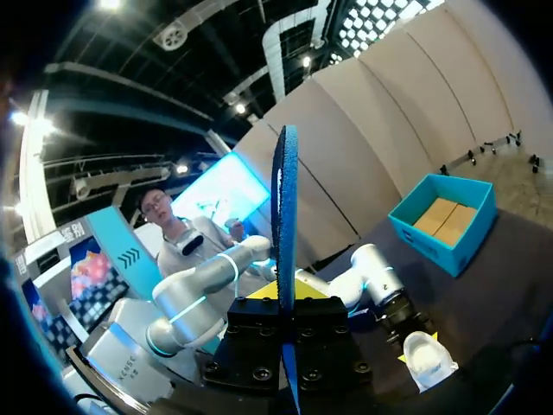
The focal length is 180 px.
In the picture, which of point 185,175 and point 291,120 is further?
point 185,175

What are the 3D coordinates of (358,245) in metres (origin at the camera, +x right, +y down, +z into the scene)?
(0.372, 0.174, 0.918)

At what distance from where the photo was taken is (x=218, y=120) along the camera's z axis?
522.4 centimetres

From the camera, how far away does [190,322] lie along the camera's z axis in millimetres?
311

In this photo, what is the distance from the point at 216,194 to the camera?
1738 mm

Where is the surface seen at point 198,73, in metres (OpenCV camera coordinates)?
(-2.204, -3.401, 3.044)

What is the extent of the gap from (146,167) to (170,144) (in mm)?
1062

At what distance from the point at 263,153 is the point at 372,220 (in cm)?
142.8

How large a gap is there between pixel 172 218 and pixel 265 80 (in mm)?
5968

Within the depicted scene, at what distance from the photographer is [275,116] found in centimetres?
169.1

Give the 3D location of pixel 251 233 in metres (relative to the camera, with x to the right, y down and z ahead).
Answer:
(-0.462, 0.264, 2.238)

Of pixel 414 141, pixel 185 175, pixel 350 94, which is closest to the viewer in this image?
pixel 350 94

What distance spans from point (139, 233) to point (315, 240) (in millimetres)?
2824

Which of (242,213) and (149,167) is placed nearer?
(242,213)

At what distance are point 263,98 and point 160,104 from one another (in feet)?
11.911

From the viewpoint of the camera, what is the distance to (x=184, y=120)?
165.34 inches

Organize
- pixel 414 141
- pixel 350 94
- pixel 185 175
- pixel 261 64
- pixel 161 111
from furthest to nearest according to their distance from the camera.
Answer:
pixel 185 175
pixel 261 64
pixel 161 111
pixel 414 141
pixel 350 94

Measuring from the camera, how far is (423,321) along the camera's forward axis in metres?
0.295

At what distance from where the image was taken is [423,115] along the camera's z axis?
4.941 ft

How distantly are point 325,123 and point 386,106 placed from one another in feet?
2.675

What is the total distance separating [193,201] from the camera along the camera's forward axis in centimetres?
166.0

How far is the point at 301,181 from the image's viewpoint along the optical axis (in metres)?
1.920

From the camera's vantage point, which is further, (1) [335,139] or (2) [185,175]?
(2) [185,175]
